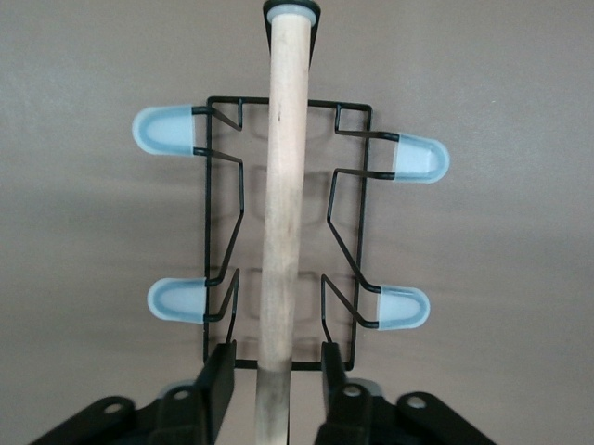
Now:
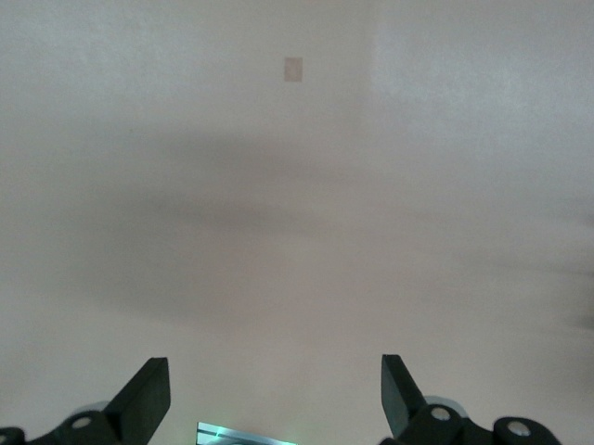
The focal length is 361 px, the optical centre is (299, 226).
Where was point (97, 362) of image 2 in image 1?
out of view
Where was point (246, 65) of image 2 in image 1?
[204, 48]
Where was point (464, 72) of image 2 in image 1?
[550, 60]
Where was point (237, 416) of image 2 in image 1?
out of view
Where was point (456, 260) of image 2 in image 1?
[550, 351]
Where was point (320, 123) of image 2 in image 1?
[331, 142]
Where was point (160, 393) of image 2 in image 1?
on the gripper
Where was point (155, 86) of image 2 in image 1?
[40, 83]
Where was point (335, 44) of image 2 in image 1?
[352, 16]
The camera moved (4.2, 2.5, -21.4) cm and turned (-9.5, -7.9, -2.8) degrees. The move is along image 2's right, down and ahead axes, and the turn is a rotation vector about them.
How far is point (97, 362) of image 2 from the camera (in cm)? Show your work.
In image 1: out of view, so can't triangulate
Depth by eye ≈ 66.6 cm
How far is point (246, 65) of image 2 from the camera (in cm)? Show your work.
In image 1: (204, 48)
Lens distortion: small
With the camera's turn undone = (204, 48) rotated by (9.5, 7.9, 2.8) degrees = (260, -31)
Disparity in y = -31 - 65 = -96 px
Pixels from centre = -31 - 226 = -257 px
Depth = (focal length · move down - pixels from centre · move ahead) / disparity = (361 · 2.5 - (-257) · (-21.4)) / (-96) = (902.5 - 5499.8) / (-96) = -4597.3 / (-96) = 47.9 cm
